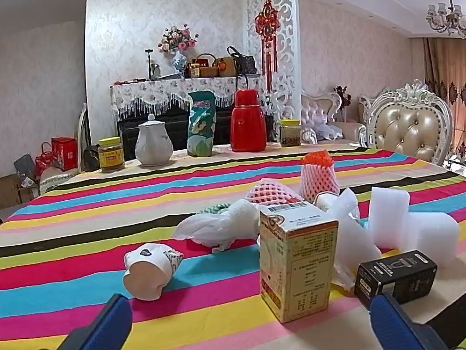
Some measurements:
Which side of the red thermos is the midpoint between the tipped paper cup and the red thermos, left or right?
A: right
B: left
B
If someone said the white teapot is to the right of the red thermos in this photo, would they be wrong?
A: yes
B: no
A
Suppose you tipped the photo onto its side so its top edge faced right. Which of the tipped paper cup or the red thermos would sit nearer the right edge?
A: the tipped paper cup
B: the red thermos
B
